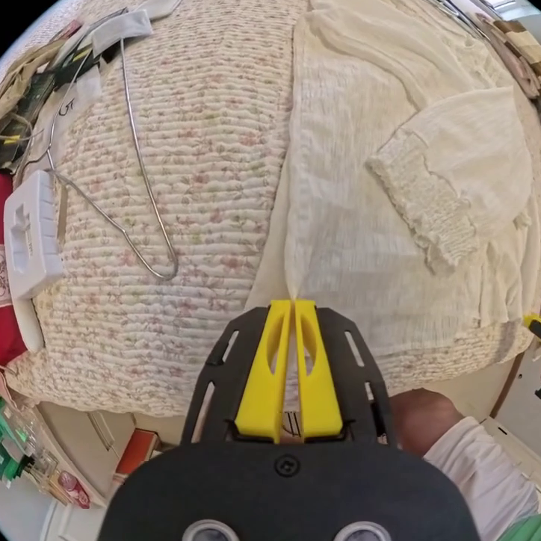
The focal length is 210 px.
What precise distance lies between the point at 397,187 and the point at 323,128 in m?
0.101

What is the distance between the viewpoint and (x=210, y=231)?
188 mm

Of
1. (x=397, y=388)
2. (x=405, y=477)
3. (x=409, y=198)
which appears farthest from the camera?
(x=397, y=388)

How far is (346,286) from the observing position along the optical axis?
0.206 metres

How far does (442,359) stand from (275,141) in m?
0.373

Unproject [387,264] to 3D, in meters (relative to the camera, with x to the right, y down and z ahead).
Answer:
(0.125, -0.009, 0.205)

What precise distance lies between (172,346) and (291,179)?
193mm

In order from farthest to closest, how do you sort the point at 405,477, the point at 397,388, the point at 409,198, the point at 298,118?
the point at 397,388 → the point at 409,198 → the point at 298,118 → the point at 405,477

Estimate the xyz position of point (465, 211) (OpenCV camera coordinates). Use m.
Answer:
(0.246, -0.089, 0.194)

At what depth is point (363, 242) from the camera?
200 mm

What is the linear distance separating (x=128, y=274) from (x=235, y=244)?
116 millimetres

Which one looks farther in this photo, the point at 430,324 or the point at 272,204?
the point at 430,324

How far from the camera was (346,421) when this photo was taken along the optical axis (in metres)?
0.054

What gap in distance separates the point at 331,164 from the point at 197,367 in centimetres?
23.5

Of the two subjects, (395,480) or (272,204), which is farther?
(272,204)

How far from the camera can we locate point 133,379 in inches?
7.63

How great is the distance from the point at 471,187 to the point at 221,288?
33.7 centimetres

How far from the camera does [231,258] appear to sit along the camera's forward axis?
0.602ft

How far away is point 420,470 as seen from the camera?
0.099 feet

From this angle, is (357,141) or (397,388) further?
(397,388)

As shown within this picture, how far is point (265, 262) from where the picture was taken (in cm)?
18.3

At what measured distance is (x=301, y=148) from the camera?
6.55 inches

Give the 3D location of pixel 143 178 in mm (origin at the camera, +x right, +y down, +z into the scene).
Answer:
(-127, -94, 182)
